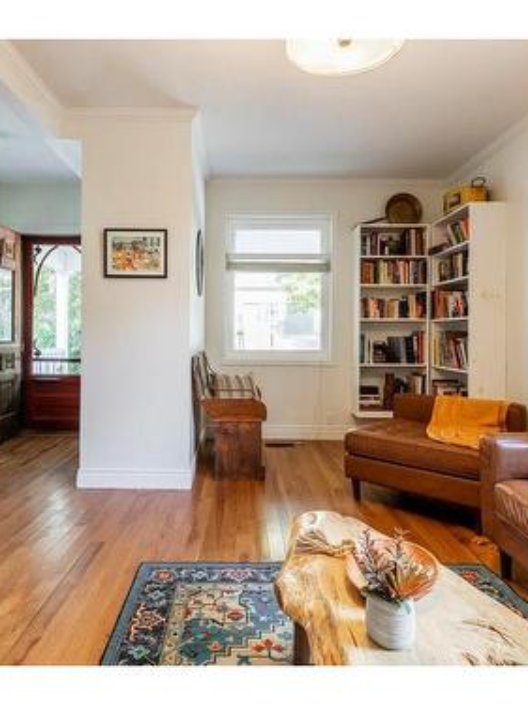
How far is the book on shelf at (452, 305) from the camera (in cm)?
411.3
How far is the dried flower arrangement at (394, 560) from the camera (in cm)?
102.3
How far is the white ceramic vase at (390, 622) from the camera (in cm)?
98.7
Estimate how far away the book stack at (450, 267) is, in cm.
414.8
